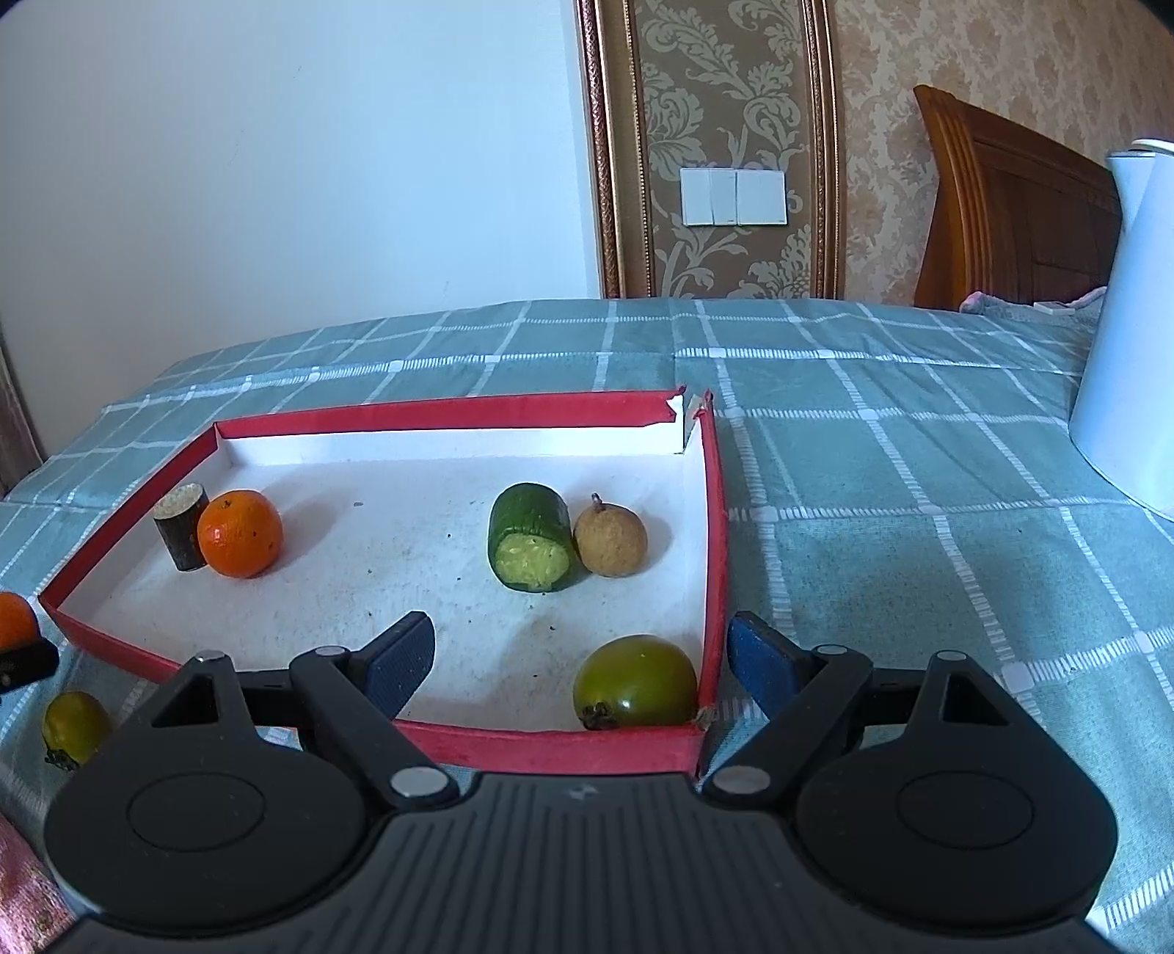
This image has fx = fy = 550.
| the cucumber chunk width estimate | 1.3 in |
| the red tray at pixel x=716, y=529 ↔ the cucumber chunk at pixel x=530, y=538 distance | 2.6 in |
| range the orange at pixel x=241, y=534 to the checked cloth at pixel x=918, y=529 | 12.2 in |
| farthest of the red tray and the checked cloth | The checked cloth |
